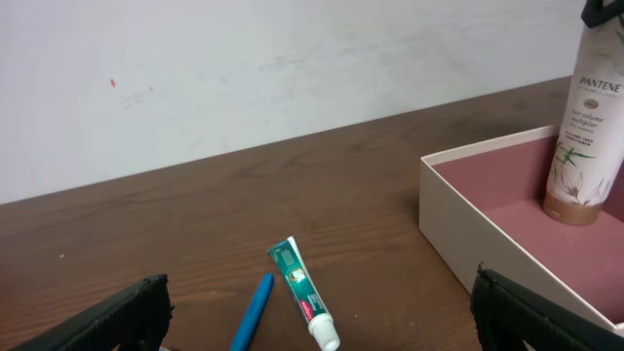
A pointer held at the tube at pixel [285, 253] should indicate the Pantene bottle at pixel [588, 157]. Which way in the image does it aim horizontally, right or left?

right

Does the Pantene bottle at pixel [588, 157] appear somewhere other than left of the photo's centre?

yes

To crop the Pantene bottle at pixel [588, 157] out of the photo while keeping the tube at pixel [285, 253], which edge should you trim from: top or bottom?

top

